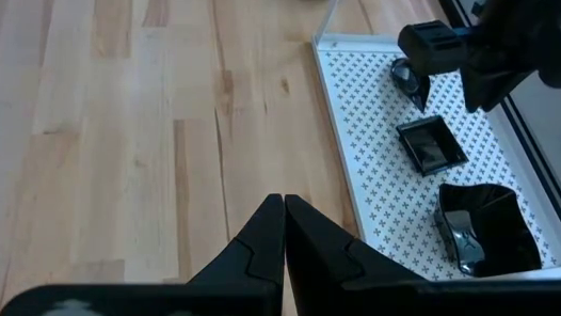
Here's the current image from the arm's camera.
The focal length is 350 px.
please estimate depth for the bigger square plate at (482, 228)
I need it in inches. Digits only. 14.2
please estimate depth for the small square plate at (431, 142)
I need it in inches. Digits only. 15.8
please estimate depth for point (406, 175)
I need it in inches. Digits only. 15.1
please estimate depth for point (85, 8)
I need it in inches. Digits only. 15.3
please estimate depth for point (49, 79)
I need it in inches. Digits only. 13.2
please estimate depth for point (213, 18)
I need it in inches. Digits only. 16.7
